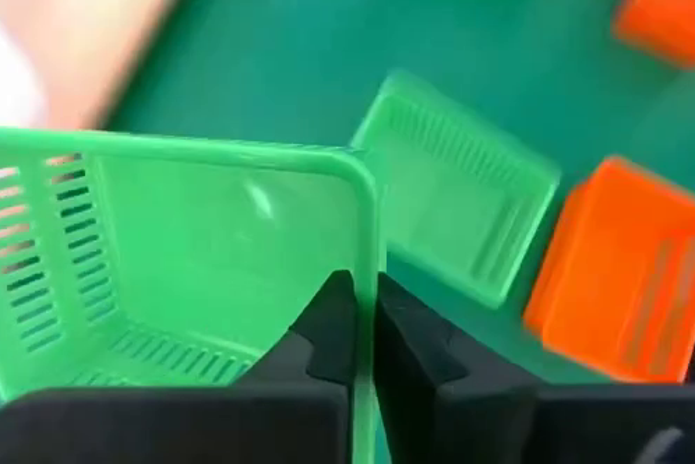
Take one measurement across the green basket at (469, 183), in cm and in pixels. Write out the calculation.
True size ≈ 17.2 cm
Edge pixels: (355, 136), (531, 238)
Size in the image = √((531 - 355)² + (238 - 136)²) = 203 px
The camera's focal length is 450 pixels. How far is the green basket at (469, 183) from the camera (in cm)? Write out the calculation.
Depth = focal length × true size / size in the image = 450 × 17.2 / 203 = 38.1 cm
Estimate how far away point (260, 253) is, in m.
0.161
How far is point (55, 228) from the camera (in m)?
0.158
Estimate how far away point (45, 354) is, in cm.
15.8
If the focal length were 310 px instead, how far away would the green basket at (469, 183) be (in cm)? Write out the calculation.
Depth = focal length × true size / size in the image = 310 × 17.2 / 203 = 26.3 cm
